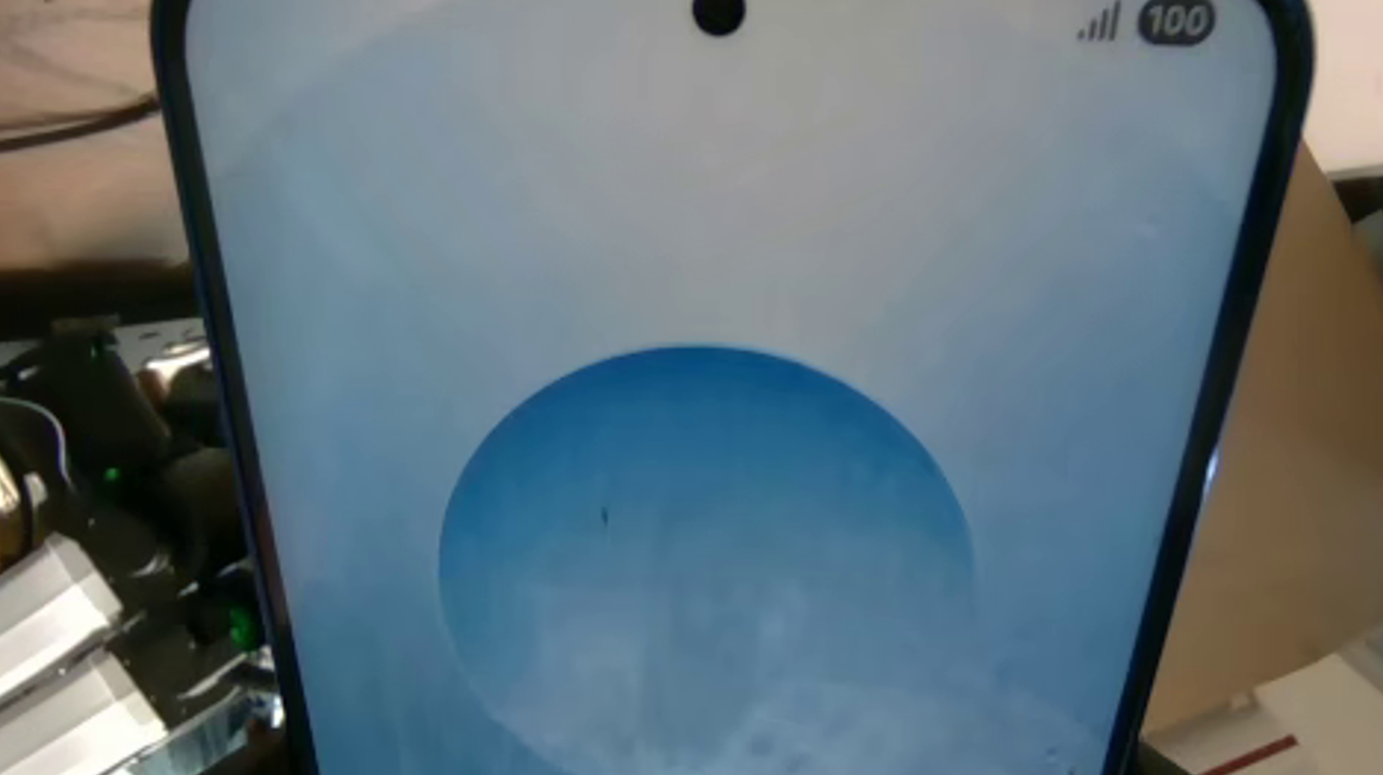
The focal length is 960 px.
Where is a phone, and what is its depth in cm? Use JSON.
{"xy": [735, 228], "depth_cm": 6.6}
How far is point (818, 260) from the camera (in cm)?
6.7
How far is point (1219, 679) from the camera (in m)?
0.937
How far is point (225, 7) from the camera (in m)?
0.062
